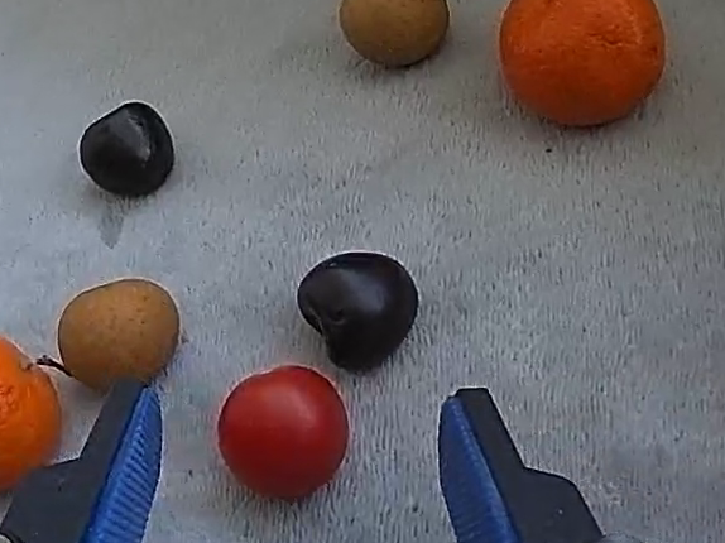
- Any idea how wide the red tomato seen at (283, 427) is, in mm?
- Around 24 mm, I'd say.
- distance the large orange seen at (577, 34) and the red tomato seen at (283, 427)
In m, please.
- Around 0.103 m, point to point.
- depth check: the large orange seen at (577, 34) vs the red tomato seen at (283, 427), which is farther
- The farther one is the large orange.
